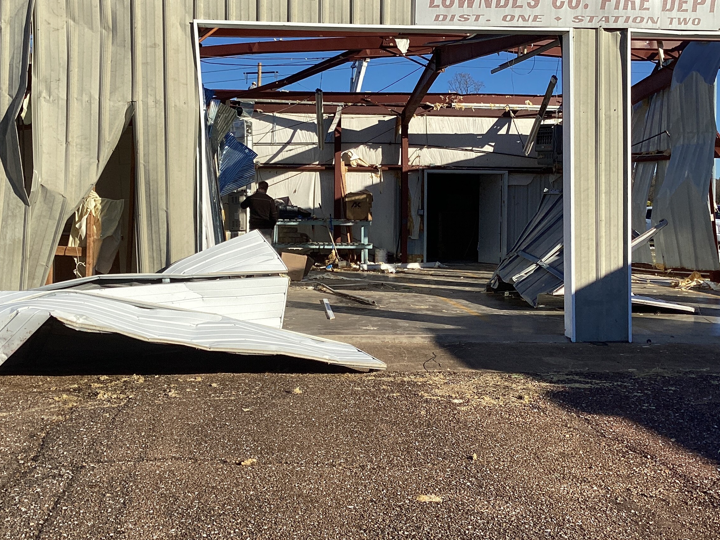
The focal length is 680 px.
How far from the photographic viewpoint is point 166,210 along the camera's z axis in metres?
6.67

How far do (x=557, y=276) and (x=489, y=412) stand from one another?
5.50 meters

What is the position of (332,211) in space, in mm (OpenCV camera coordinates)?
(-637, -1339, 15302)

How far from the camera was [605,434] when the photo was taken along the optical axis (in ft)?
13.5

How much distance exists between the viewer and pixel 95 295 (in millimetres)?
5222

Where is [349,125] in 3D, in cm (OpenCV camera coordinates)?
(-24, -330, 1536)

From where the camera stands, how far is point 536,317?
884 cm

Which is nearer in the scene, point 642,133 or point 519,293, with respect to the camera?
point 519,293

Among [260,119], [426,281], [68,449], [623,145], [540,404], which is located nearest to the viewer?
[68,449]

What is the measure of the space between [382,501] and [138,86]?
511 cm

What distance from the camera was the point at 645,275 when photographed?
13.4 m

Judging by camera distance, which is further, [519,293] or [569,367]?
[519,293]

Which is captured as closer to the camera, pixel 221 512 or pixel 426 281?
pixel 221 512

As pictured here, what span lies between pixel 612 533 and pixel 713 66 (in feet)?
34.7

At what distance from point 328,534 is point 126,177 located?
22.7 feet

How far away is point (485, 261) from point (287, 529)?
14871 mm

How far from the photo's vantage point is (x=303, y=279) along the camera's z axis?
12.2 meters

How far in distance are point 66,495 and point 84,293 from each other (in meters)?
2.57

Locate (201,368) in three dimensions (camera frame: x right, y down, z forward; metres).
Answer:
(-1.28, 0.80, 5.42)

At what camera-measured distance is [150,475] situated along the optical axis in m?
3.23

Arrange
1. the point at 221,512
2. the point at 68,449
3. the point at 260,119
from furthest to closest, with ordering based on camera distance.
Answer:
the point at 260,119
the point at 68,449
the point at 221,512

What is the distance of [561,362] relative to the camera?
20.2 ft

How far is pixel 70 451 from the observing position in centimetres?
352
